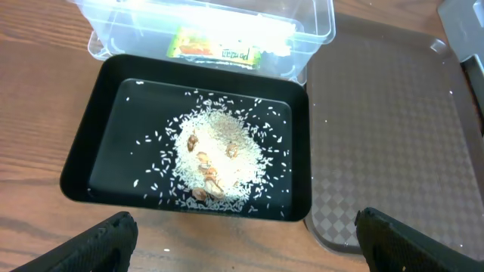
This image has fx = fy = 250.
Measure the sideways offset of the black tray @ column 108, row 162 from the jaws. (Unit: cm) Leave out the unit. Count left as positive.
16.4
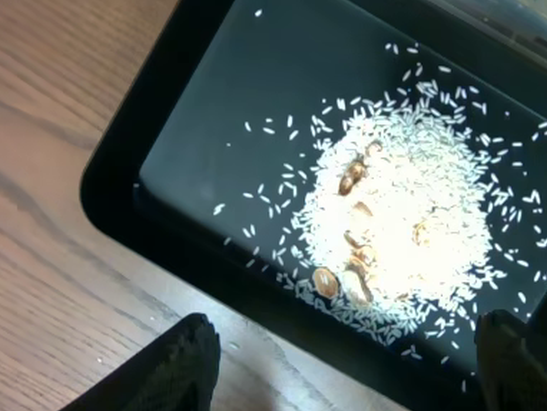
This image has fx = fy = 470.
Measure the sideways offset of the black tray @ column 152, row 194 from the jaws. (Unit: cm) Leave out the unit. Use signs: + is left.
11.2
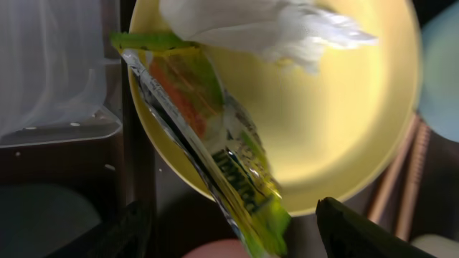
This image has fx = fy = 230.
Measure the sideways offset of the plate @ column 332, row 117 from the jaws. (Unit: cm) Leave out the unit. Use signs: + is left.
-7.3
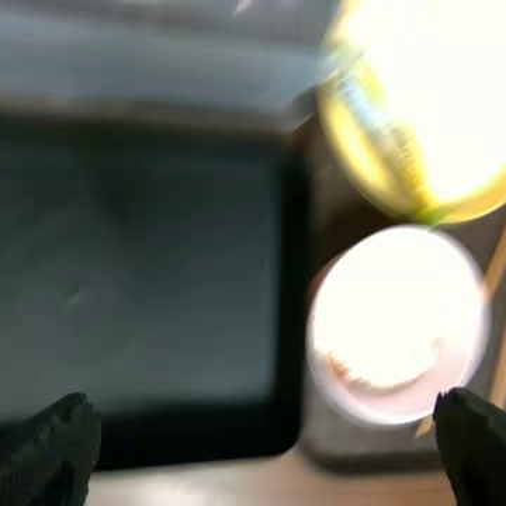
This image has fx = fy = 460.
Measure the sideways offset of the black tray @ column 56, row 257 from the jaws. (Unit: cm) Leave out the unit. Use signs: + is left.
11.9
